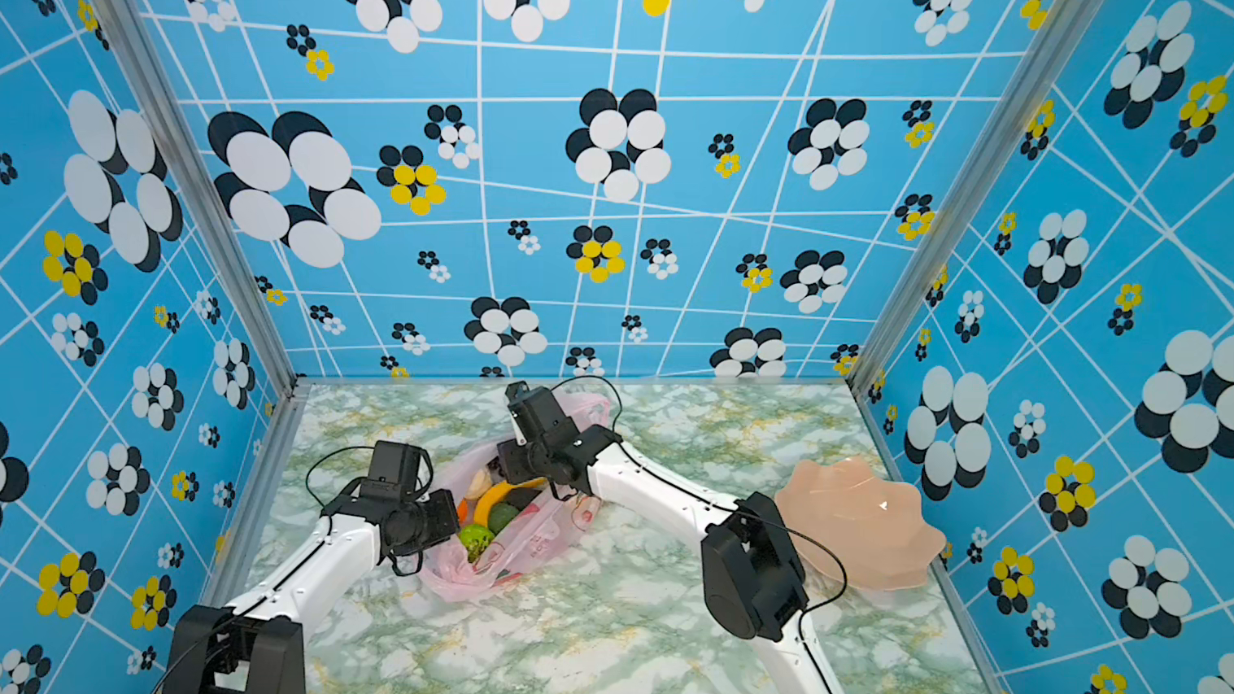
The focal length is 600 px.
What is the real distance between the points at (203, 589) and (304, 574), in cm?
59.2
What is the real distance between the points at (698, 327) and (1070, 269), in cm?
54.9
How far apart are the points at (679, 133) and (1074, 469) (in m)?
0.705
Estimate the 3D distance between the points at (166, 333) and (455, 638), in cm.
62.6
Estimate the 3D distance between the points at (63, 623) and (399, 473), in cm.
42.0
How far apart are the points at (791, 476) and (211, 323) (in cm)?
101.0
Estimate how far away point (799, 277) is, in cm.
108.6
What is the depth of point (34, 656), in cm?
66.2
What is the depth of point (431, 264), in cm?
106.9
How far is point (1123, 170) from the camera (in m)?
0.709
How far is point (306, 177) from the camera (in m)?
0.937
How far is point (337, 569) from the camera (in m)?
0.560
